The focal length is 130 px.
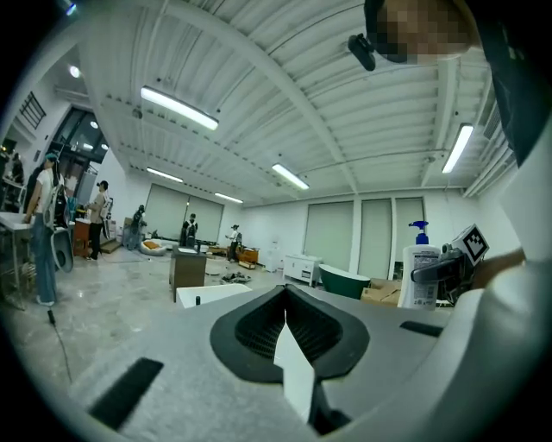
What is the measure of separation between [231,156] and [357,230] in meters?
3.624

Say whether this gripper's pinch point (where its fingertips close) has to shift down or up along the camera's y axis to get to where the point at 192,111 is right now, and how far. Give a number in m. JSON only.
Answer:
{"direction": "up", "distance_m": 1.444}

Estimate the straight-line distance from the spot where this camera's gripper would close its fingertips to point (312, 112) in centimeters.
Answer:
195.0

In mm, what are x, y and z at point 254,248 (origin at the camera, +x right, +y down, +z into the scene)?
(-1031, 1165, 5374)

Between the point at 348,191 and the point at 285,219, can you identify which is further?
the point at 285,219

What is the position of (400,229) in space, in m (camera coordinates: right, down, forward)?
(2.983, 0.211, 2.519)

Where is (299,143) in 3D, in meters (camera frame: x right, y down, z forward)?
(0.367, -1.387, 2.134)

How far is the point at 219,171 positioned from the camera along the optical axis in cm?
353.9

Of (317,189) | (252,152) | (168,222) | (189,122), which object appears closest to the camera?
(189,122)

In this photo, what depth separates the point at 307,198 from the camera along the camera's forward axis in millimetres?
4141

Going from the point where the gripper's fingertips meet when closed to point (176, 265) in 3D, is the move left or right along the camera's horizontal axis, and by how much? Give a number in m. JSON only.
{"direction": "left", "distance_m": 1.469}

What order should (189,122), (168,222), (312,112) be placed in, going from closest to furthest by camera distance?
(312,112), (189,122), (168,222)

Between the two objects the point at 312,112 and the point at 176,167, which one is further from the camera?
the point at 176,167

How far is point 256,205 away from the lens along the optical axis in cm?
575.4

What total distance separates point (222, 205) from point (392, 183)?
6293mm

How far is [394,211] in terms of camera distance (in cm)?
267.0

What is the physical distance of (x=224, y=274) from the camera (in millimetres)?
3180

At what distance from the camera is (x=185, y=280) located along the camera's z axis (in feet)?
5.216

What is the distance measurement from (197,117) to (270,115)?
39.82 inches

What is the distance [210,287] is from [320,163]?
9.494ft

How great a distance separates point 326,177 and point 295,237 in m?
2.205

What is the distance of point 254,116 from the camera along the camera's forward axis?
1.646 meters

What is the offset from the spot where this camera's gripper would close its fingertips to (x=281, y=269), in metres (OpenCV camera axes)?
(0.071, 1.644, 4.221)

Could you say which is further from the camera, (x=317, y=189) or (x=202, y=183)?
(x=202, y=183)

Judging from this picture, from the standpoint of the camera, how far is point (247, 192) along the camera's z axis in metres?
5.286

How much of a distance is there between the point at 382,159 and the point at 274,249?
13.089ft

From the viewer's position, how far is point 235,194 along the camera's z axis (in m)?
5.152
